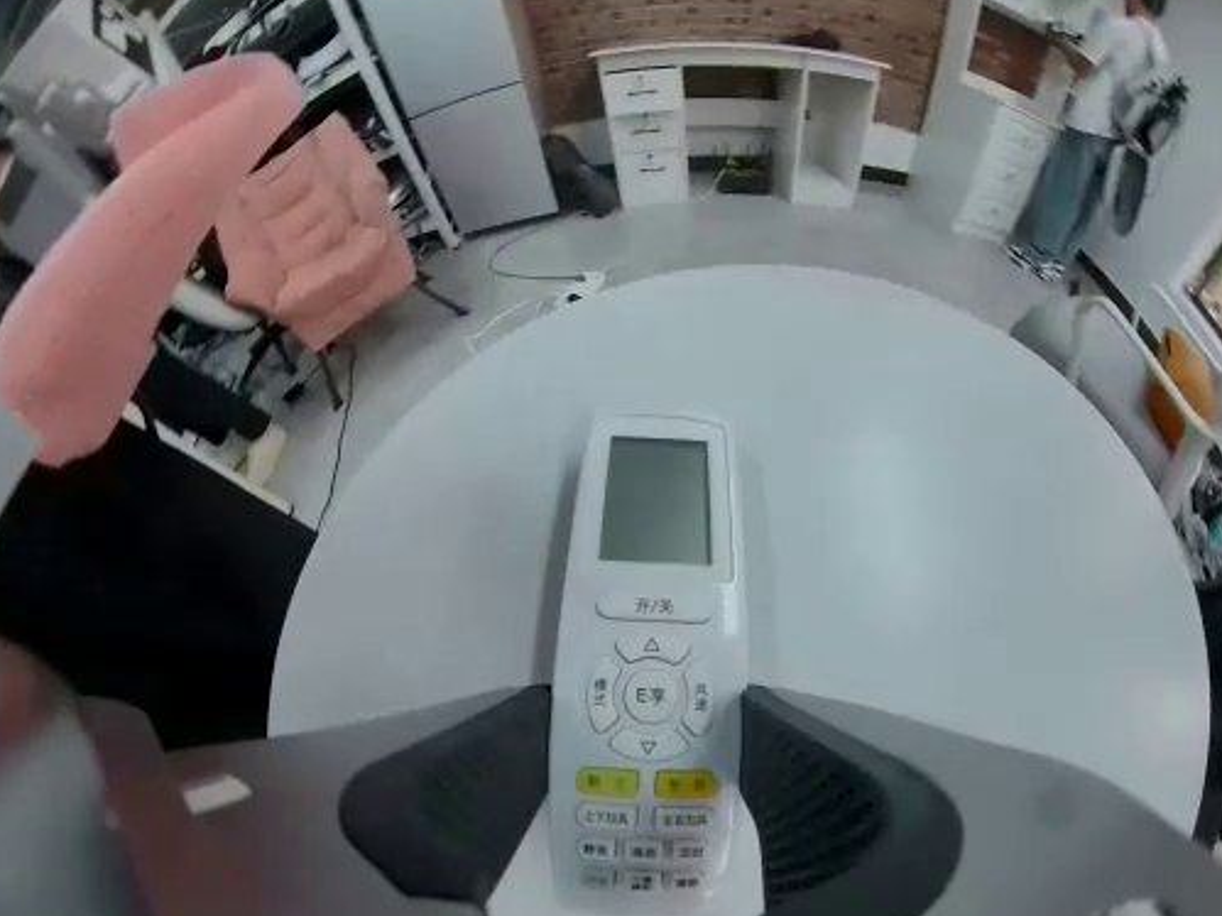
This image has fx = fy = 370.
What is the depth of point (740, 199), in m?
1.501
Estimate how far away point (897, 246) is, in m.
1.308
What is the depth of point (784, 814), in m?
0.065
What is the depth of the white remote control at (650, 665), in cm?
9.8
